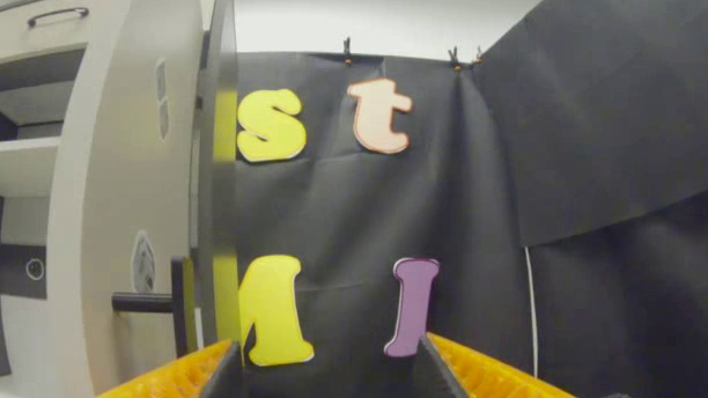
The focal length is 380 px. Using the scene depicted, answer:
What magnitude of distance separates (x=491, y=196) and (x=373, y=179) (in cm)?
32.6

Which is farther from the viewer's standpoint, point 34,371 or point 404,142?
point 404,142

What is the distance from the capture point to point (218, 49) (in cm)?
38.7

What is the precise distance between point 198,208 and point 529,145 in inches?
34.81

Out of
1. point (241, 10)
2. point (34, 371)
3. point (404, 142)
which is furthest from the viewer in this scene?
point (241, 10)

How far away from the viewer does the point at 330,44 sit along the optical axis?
3.855 ft

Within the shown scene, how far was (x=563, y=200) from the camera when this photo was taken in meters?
0.803

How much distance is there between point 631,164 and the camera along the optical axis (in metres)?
0.630

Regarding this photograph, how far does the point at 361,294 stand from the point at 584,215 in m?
0.560

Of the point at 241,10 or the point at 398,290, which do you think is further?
the point at 241,10

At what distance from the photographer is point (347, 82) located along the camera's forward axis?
1063 mm

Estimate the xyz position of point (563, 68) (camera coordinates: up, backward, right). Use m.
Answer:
(0.382, -0.808, 0.562)

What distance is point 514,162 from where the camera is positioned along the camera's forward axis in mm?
969

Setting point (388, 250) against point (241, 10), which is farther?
point (241, 10)

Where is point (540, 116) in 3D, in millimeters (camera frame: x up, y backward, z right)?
(248, -885, 507)

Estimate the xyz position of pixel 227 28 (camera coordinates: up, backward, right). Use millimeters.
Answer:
(276, -450, -174)

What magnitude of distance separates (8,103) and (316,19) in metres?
1.100

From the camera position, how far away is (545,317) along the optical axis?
81.1 centimetres

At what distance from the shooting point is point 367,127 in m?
0.971

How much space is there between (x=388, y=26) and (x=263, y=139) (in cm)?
79.9

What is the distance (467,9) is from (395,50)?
0.612 meters

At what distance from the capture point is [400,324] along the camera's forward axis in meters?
0.824

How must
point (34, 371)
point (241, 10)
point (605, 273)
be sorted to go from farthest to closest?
point (241, 10)
point (605, 273)
point (34, 371)
